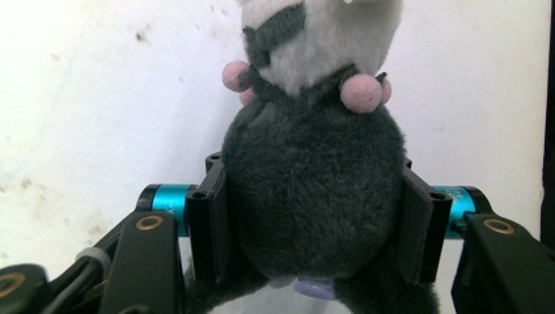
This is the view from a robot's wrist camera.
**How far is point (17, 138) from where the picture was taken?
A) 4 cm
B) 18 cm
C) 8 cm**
B

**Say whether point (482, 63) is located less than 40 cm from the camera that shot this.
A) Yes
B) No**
A

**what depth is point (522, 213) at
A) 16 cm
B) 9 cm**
A

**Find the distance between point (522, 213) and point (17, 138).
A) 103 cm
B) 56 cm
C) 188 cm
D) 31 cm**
D

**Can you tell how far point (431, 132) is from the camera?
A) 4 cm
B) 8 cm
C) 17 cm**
C

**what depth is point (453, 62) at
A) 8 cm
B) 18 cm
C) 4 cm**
B

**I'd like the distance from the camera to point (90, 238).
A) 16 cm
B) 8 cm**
A

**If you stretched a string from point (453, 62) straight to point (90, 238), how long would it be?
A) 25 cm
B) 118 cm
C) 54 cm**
A

